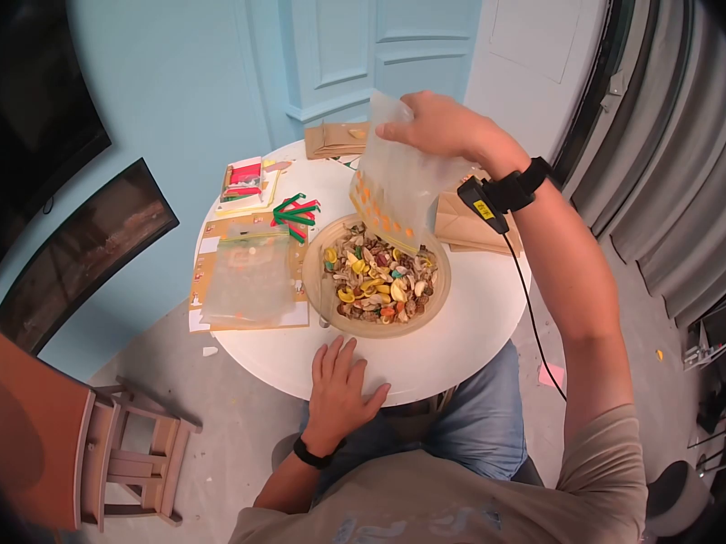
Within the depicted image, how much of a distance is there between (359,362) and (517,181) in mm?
374

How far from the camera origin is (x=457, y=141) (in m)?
0.24

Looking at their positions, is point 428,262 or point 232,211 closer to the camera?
point 428,262

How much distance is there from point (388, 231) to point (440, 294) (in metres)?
0.18

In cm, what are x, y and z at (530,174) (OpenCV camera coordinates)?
(15.8, -9.1, 21.8)

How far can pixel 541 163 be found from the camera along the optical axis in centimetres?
21.4

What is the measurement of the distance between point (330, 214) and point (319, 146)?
28.6cm

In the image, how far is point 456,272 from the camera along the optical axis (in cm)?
61.7

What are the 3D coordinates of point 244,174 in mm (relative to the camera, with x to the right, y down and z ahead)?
(-354, -290, 742)

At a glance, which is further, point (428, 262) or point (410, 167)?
point (428, 262)

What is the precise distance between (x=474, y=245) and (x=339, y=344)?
1.266 ft

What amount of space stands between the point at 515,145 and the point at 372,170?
215mm

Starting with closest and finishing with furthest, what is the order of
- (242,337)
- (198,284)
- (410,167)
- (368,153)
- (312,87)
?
(410,167) → (368,153) → (242,337) → (198,284) → (312,87)

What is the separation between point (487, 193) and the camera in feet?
0.88

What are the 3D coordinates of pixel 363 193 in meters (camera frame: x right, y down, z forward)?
(0.000, -0.124, 0.431)

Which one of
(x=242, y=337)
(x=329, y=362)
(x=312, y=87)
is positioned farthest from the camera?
(x=312, y=87)

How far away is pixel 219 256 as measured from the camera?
1.947 ft

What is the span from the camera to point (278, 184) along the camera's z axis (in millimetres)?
762

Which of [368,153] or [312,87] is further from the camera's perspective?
[312,87]

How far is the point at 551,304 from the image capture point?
278 mm

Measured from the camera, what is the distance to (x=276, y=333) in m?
0.52

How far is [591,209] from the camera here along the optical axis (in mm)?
1454

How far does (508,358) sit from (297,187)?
0.72 meters
